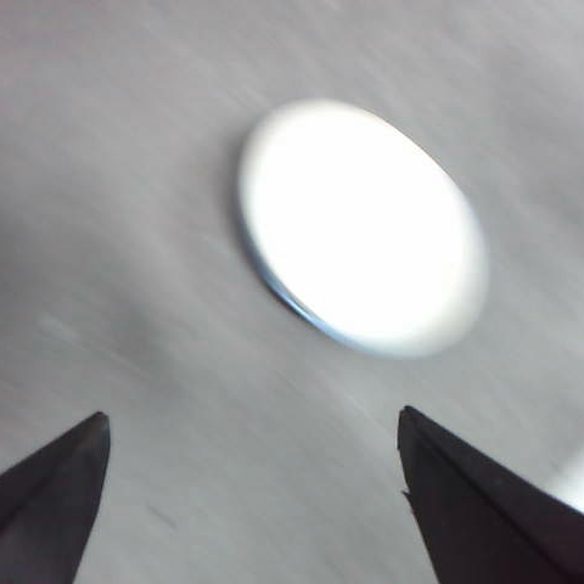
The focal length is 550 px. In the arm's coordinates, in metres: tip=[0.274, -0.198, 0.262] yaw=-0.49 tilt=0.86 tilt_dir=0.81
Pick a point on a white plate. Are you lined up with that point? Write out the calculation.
White plate: at (364, 225)
Where the gripper would land if it went straight down: (138, 514)
Offset right in the image ≈ 0.163 m
Offset up in the image ≈ 0.225 m
Image right, in the arm's axes = (cos(yaw), sin(yaw)) = (cos(-0.49), sin(-0.49)) = (0.882, -0.471)
Image up, in the arm's axes = (-sin(yaw), cos(yaw)) = (0.471, 0.882)
Move = offset right * image right + offset up * image up = 0.163 * (0.882, -0.471) + 0.225 * (0.471, 0.882) = (0.250, 0.122) m
New position = tip + move = (0.274, -0.198) + (0.250, 0.122) = (0.524, -0.076) m
Length of the move = sqrt(0.250^2 + 0.122^2) = 0.278 m
Lined up (within 0.02 m)? 0.278 >= 0.02, so no
